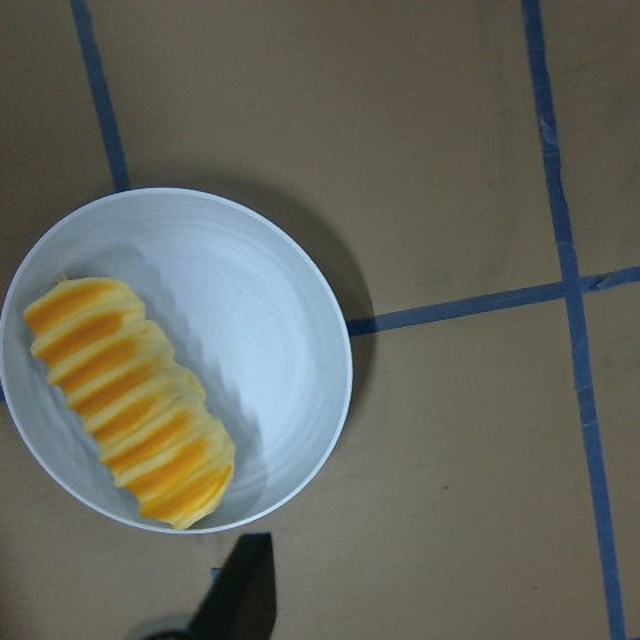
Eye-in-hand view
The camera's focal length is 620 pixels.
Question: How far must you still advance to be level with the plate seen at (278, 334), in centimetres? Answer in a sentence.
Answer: The remaining forward travel before the fingers are even with the plate seen at (278, 334) is 21.5cm.

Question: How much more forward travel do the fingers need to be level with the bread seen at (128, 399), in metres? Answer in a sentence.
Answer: The approach-axis offset between the TCP and the bread seen at (128, 399) is 0.174m.

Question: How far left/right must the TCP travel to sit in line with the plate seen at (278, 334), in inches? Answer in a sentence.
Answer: The sideways correction needed to align the end effector with the plate seen at (278, 334) is 3.7in left.

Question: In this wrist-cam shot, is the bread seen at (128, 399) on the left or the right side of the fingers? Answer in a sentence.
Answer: The bread seen at (128, 399) lies to the gripper's left.

